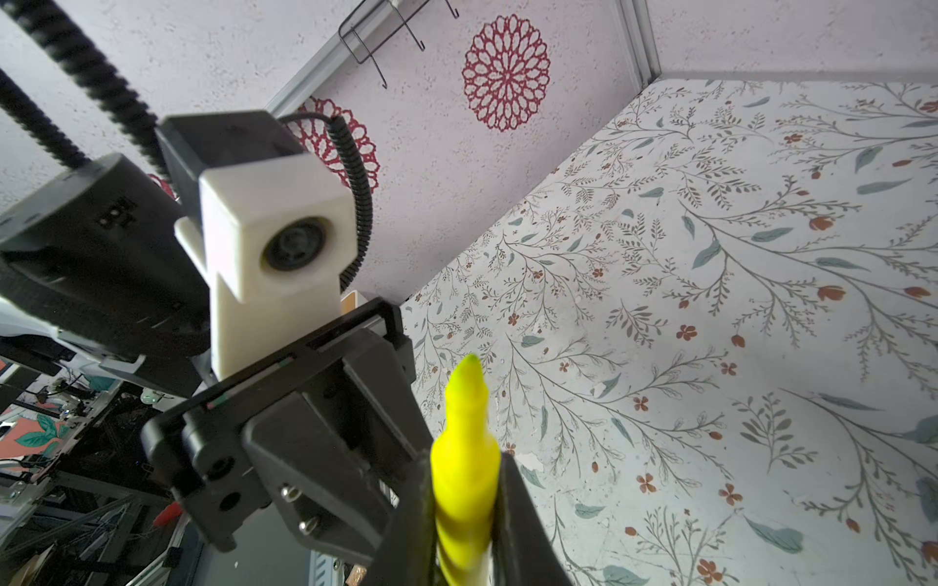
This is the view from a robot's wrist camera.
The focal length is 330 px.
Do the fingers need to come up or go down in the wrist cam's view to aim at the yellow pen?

Up.

